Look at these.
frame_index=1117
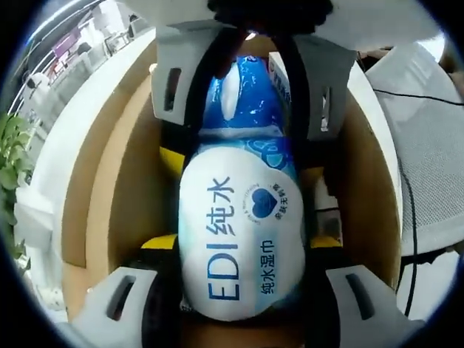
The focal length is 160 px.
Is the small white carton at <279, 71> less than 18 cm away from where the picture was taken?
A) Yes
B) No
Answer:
A
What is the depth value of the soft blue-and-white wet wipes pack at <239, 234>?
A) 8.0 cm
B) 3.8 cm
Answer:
A
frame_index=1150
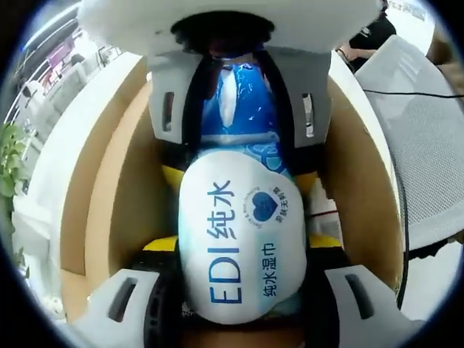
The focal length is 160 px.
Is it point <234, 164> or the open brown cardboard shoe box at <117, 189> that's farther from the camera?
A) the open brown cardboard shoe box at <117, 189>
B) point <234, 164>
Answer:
B
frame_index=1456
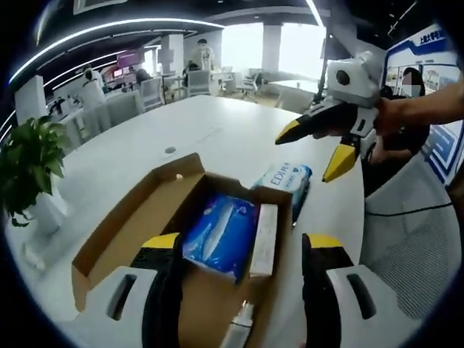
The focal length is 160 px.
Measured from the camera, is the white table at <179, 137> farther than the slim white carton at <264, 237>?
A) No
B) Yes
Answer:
B
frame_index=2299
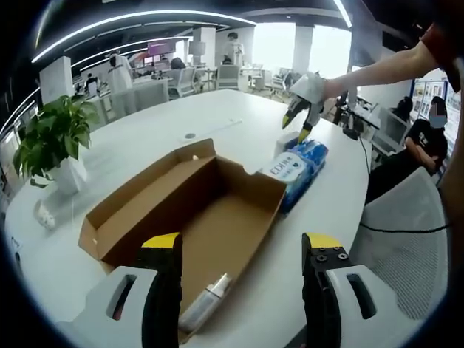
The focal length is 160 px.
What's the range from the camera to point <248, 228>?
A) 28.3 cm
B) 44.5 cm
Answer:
A
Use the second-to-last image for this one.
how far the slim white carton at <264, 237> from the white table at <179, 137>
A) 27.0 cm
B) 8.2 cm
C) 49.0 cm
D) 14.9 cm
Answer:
C
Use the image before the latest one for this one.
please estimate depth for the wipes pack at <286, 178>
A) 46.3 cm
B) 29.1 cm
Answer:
B
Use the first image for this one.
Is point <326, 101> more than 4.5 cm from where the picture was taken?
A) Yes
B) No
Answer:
A
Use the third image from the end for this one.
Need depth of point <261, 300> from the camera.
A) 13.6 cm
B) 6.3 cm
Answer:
B
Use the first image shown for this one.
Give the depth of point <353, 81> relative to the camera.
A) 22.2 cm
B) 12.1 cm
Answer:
A
